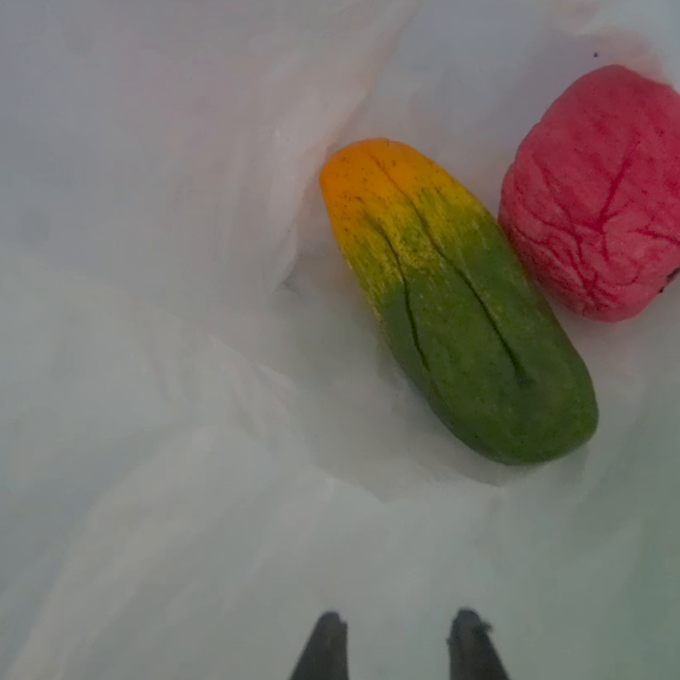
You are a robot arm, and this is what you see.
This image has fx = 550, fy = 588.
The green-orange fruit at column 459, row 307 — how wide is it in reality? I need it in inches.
About 1.9 in
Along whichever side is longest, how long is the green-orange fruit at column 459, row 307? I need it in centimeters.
About 12.3 cm
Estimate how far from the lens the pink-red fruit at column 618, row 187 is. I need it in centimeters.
About 16.4 cm
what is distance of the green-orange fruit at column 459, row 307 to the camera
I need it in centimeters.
About 17.3 cm
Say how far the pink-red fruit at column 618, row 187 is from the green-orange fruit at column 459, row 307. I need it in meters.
About 0.057 m
